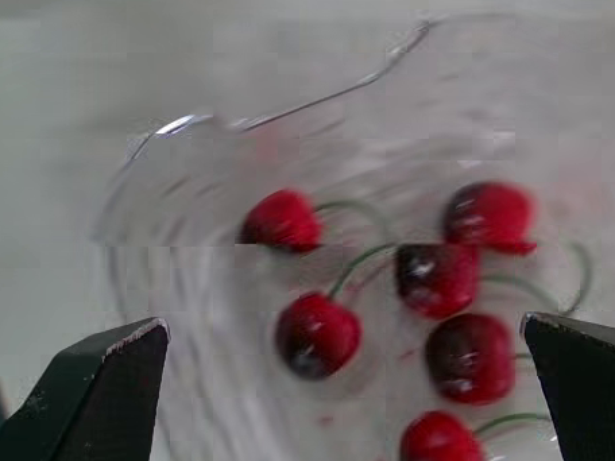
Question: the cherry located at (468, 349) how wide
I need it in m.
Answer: 0.030 m.

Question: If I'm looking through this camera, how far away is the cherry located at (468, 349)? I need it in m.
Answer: 0.185 m.

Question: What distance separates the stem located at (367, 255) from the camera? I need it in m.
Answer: 0.205 m.

